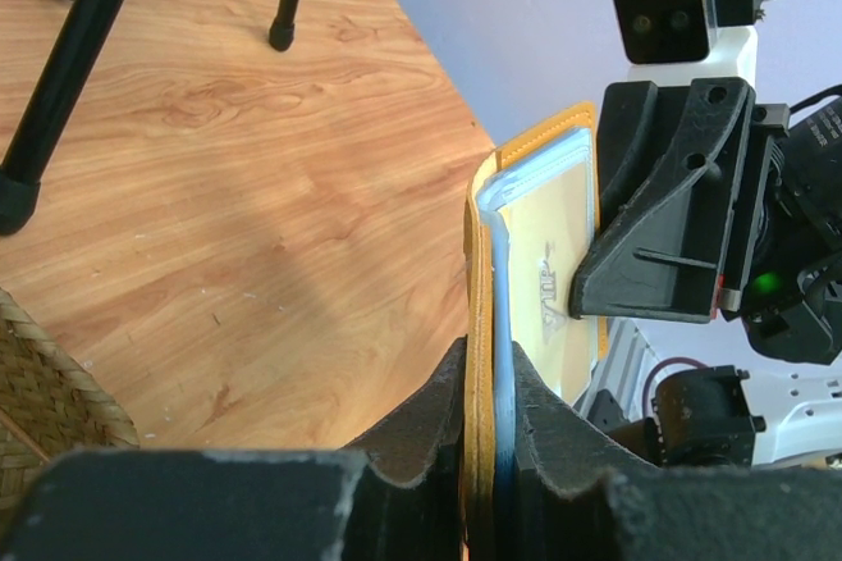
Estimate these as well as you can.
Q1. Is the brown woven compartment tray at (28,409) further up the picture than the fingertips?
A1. no

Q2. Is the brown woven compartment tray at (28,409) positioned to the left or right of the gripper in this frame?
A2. left

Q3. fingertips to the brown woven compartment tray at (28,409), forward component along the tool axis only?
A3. 10 millimetres

